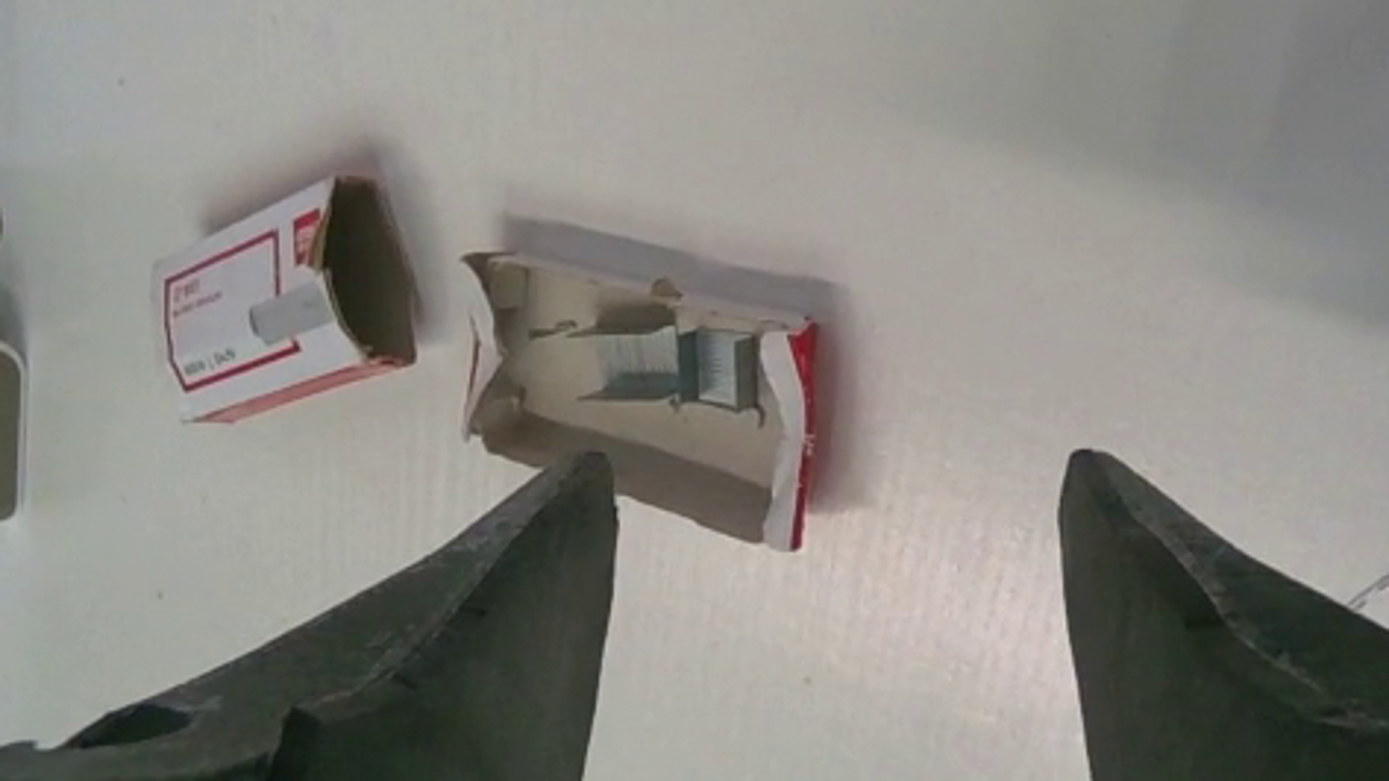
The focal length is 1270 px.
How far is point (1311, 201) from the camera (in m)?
0.167
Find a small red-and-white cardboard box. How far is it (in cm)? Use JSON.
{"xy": [292, 292], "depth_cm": 25.3}
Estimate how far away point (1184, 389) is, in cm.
18.1
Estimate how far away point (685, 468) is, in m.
0.229
